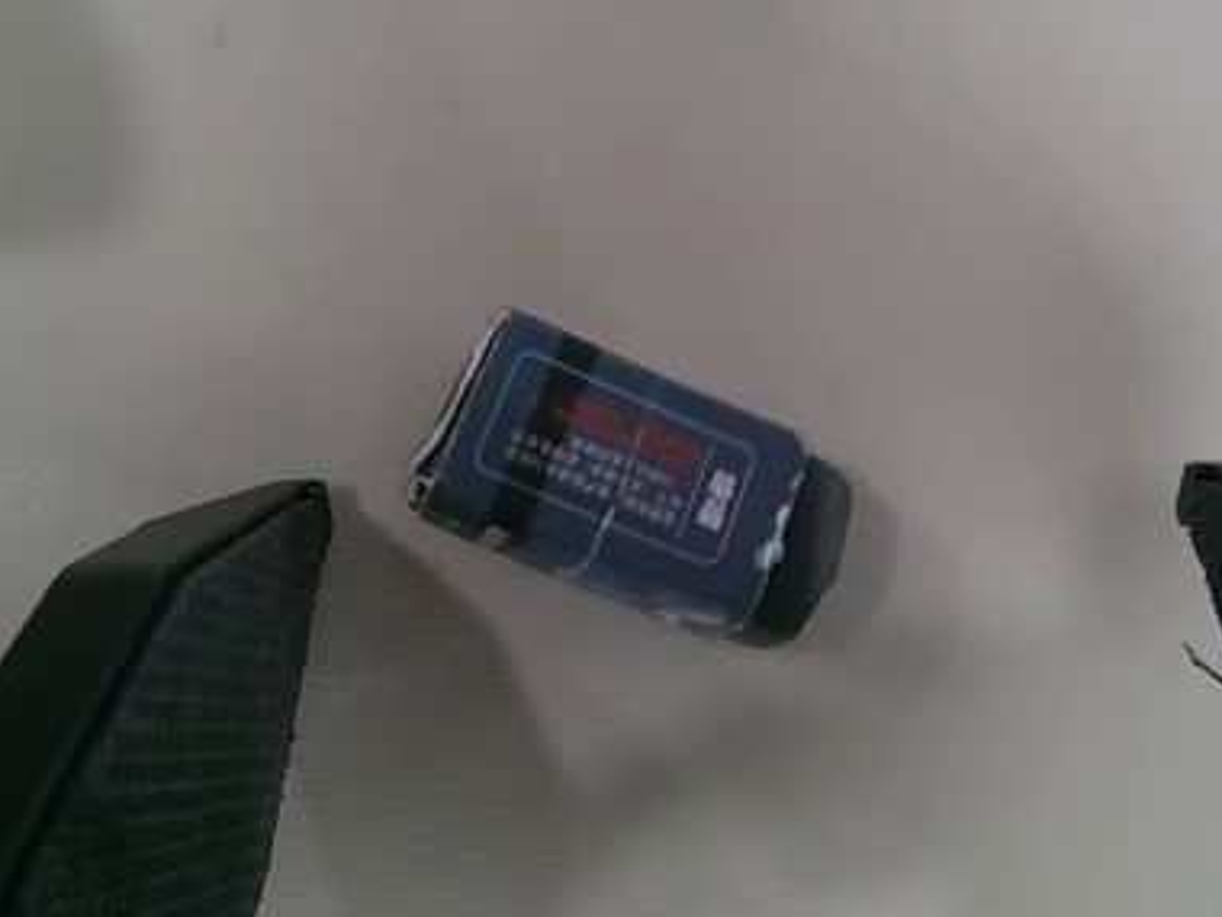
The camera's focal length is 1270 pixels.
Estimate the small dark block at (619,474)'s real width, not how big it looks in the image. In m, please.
Approximately 0.018m.
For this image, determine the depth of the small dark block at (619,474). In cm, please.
Approximately 10.1cm.
